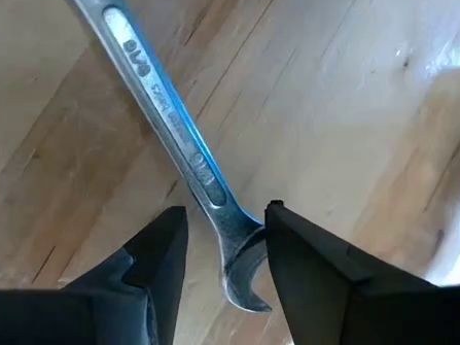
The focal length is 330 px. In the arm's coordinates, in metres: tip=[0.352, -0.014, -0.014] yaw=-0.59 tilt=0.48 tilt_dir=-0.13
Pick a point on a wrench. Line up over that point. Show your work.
Wrench: pixel (169, 119)
Spot straight below the gripper: (227, 218)
Offset right in the image: about -0.022 m
Offset up in the image: about 0.033 m
Image right, in the arm's axes = (cos(yaw), sin(yaw)) = (cos(-0.59), sin(-0.59)) = (0.831, -0.556)
Image up, in the arm's axes = (-sin(yaw), cos(yaw)) = (0.556, 0.831)
Move = offset right * image right + offset up * image up = -0.022 * (0.831, -0.556) + 0.033 * (0.556, 0.831) = (0.000, 0.040) m
Target = tip + move = (0.352, -0.014) + (0.000, 0.040) = (0.352, 0.026) m
Distance to move = sqrt(0.000^2 + 0.040^2) = 0.040 m
Lined up before the move (within 0.02 m)? 0.040 >= 0.02, so no
